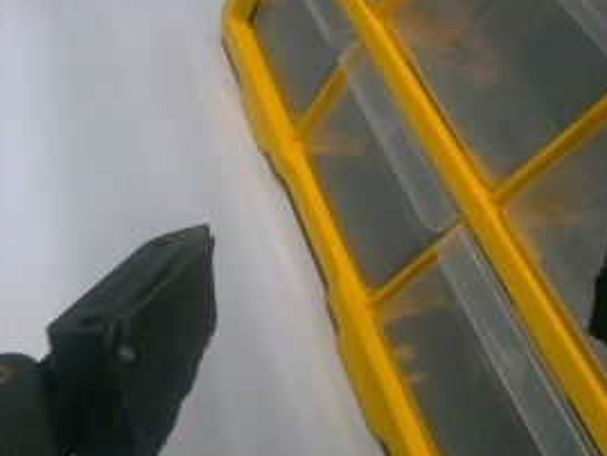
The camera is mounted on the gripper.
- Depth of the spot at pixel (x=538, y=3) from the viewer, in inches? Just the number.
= 7.1
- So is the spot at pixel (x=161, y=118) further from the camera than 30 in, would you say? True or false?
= False
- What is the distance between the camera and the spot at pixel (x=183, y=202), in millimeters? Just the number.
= 280
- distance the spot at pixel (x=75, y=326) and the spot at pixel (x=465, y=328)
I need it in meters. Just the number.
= 0.179
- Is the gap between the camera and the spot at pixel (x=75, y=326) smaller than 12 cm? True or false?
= True
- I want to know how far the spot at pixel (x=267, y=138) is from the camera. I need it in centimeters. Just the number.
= 32.4
